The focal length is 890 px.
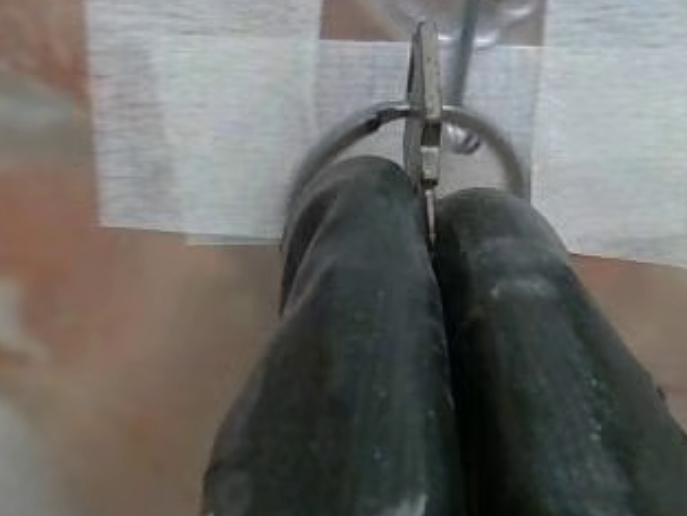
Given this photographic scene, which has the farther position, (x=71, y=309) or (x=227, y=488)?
(x=71, y=309)

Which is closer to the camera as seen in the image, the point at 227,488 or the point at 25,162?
the point at 227,488

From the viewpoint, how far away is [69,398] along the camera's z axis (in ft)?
0.51

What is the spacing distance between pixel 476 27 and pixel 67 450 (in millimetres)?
101

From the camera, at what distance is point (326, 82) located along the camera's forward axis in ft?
0.43

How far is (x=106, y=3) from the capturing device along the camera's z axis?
125 millimetres

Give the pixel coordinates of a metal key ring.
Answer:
[377,117]

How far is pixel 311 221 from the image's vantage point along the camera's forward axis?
9.7cm

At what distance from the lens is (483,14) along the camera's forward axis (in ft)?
0.42

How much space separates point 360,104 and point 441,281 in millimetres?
63

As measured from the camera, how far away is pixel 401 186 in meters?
0.09

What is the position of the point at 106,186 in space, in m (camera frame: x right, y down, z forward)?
(-0.037, -0.011, 0.137)

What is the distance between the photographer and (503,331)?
0.07 metres

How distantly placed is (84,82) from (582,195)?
80 mm

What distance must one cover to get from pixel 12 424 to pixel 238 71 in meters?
0.07

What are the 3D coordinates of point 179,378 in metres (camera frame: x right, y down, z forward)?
(-0.028, 0.020, 0.154)

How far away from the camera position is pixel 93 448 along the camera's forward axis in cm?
15.9

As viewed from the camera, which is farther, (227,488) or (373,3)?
(373,3)
